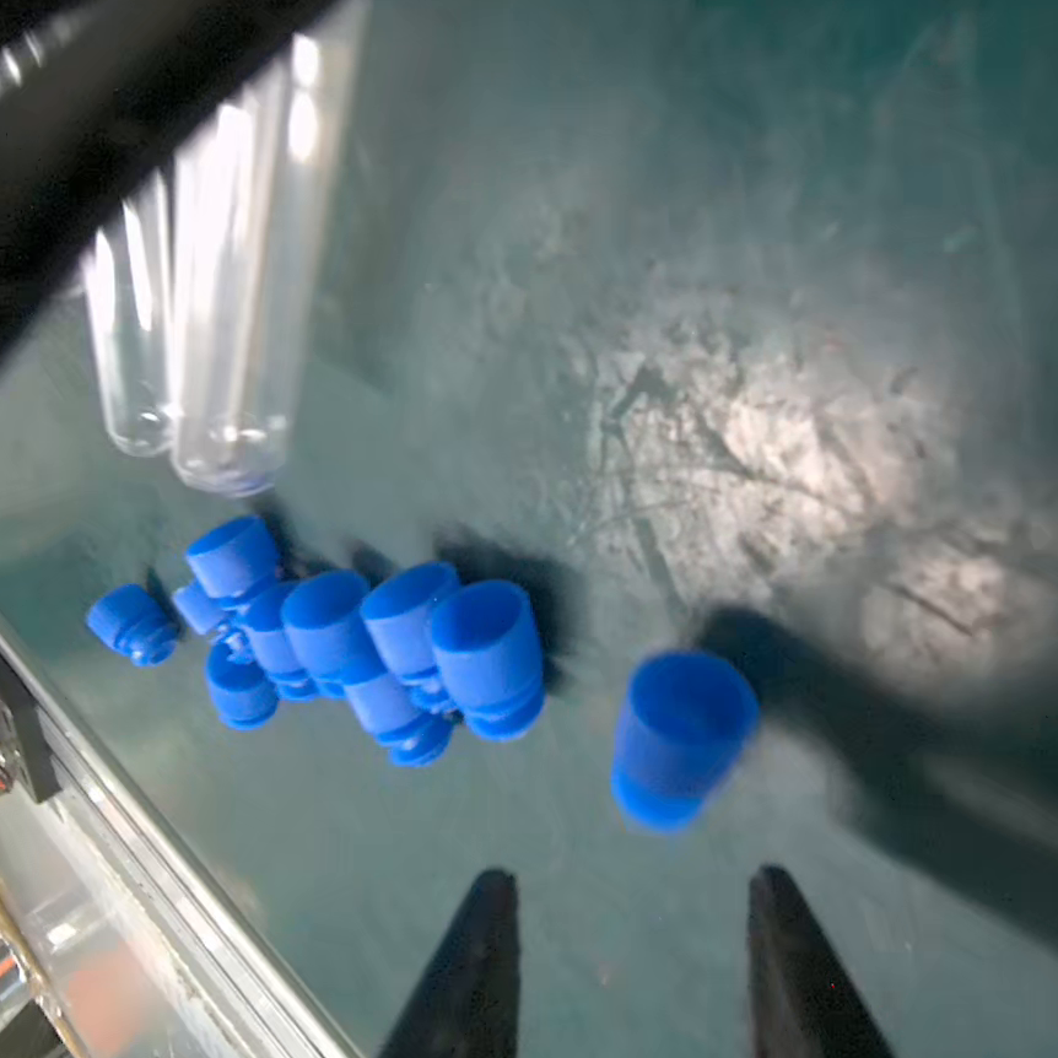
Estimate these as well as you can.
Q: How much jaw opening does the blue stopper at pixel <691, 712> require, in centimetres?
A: 1.5 centimetres.
